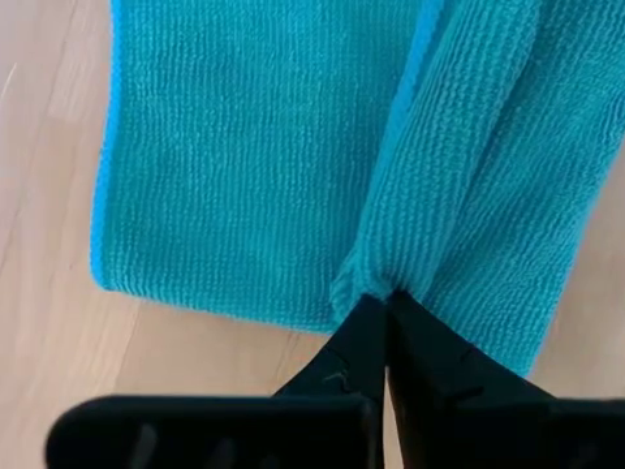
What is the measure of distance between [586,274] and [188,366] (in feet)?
0.37

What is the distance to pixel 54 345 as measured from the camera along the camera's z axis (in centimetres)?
13.0

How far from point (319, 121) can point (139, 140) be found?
0.05 m

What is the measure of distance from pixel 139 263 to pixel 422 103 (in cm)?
8.5

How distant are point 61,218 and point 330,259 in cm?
8.0

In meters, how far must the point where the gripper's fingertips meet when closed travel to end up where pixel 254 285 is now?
0.03

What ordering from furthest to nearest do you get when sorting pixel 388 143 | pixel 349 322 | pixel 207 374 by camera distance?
pixel 207 374, pixel 388 143, pixel 349 322

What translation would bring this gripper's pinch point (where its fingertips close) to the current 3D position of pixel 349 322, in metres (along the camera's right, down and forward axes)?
(-0.008, -0.003, -0.025)

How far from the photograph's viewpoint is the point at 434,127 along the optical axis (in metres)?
0.10

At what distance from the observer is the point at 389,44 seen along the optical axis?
0.354ft

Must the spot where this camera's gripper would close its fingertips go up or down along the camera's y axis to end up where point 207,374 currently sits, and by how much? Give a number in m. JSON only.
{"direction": "down", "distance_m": 0.021}

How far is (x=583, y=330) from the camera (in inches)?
4.29

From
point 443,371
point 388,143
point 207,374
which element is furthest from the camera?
point 207,374

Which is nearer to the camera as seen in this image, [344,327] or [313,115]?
[344,327]

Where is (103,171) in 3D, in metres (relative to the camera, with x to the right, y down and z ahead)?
(-0.056, -0.017, 0.117)

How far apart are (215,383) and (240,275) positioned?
34 mm

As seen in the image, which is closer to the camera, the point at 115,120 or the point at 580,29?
the point at 580,29

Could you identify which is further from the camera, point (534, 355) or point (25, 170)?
point (25, 170)

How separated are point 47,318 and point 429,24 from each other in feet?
0.44

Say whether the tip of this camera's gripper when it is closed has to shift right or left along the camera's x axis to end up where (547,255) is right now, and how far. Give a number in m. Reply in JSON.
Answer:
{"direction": "right", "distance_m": 0.043}

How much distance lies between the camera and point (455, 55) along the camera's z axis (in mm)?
94

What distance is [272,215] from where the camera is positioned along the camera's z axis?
0.12m

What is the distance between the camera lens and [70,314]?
12.9cm

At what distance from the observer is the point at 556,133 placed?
3.89 inches

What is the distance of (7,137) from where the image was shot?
12.7 centimetres

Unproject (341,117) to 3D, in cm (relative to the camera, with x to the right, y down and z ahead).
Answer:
(0.8, -3.1, 11.1)

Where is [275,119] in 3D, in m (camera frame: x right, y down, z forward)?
(-0.010, -0.031, 0.113)
